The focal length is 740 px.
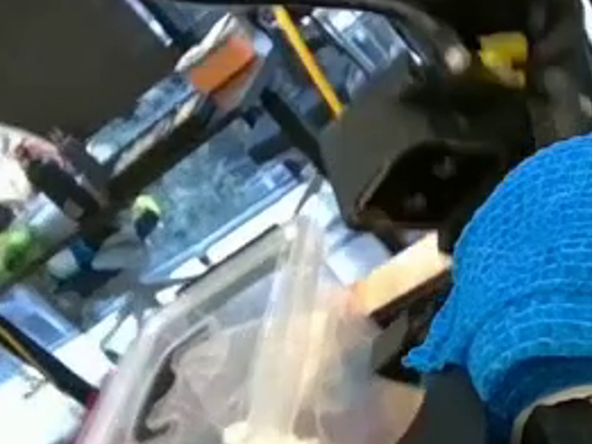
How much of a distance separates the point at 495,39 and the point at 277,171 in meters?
3.301

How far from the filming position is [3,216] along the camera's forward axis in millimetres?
3512

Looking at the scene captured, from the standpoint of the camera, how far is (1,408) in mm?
4157

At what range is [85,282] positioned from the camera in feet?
12.451

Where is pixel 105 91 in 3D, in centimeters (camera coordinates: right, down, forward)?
(-81.2, -56.1, 344.1)

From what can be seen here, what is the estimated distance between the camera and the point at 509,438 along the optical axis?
0.086 metres

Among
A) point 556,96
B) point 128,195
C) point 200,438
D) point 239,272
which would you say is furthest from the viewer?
point 128,195

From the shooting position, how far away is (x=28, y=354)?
2799mm

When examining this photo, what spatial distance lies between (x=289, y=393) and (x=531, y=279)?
32.3cm

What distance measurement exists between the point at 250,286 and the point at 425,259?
23.8cm

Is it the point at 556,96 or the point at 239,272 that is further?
the point at 239,272

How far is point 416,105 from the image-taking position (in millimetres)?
242

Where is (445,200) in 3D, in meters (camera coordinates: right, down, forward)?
(0.054, -0.008, 0.260)

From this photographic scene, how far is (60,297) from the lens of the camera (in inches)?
151.24

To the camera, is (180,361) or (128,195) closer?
(180,361)

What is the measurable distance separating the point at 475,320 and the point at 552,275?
0.012 meters

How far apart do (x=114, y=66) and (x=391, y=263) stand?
283.3cm

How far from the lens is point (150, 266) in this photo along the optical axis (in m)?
3.742

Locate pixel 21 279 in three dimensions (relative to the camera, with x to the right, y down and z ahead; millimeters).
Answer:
(-814, 182, 2364)

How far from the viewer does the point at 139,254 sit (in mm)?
3715

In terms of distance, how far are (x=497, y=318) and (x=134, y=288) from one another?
12.439 feet

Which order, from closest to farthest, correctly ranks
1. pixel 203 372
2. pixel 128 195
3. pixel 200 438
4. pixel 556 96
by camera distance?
1. pixel 556 96
2. pixel 200 438
3. pixel 203 372
4. pixel 128 195

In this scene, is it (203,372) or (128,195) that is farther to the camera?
(128,195)
